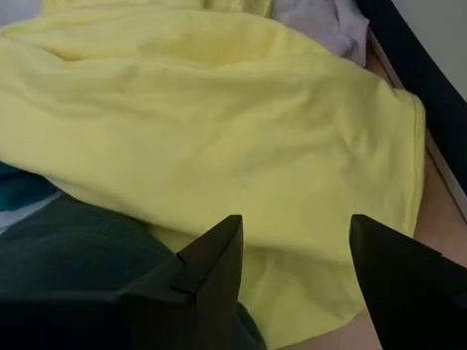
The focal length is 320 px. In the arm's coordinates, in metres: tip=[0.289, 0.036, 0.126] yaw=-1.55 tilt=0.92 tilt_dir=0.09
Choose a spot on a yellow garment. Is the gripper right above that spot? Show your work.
Yellow garment: at (186, 114)
Going straight down, the gripper lands at: (298, 301)
Gap right in the picture ≈ -0.072 m
Gap up in the picture ≈ 0.109 m
Picture right, in the arm's axes = (cos(yaw), sin(yaw)) = (cos(-1.55), sin(-1.55)) = (0.021, -1.000)
Picture up, in the arm's axes = (-sin(yaw), cos(yaw)) = (1.000, 0.021)
Move = gap right · picture right + gap up · picture up = -0.072 · (0.021, -1.000) + 0.109 · (1.000, 0.021) = (0.107, 0.074) m
Target = tip + move = (0.289, 0.036) + (0.107, 0.074) = (0.396, 0.110) m
Distance to move = √(0.107² + 0.074²) = 0.130 m
Lined up (within 0.02 m)? 0.130 ≥ 0.02, so no
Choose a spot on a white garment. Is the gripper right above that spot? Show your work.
White garment: at (321, 13)
Going straight down, the gripper lands at: (298, 301)
Gap right in the picture ≈ 0.033 m
Gap up in the picture ≈ 0.256 m
Picture right, in the arm's axes = (cos(yaw), sin(yaw)) = (cos(-1.55), sin(-1.55)) = (0.021, -1.000)
Picture up, in the arm's axes = (-sin(yaw), cos(yaw)) = (1.000, 0.021)
Move = gap right · picture right + gap up · picture up = 0.033 · (0.021, -1.000) + 0.256 · (1.000, 0.021) = (0.257, -0.028) m
Target = tip + move = (0.289, 0.036) + (0.257, -0.028) = (0.546, 0.008) m
Distance to move = √(0.257² + (-0.028)²) = 0.259 m
Lined up (within 0.02 m)? 0.259 ≥ 0.02, so no
